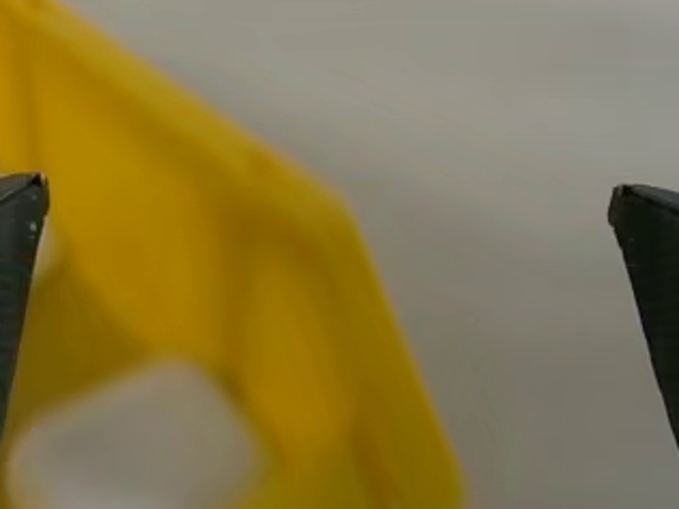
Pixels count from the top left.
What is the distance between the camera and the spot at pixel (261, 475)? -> about 18.6 cm
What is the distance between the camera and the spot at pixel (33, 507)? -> about 17.6 cm
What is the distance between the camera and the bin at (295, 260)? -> about 16.2 cm
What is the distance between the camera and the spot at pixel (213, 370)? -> about 20.5 cm
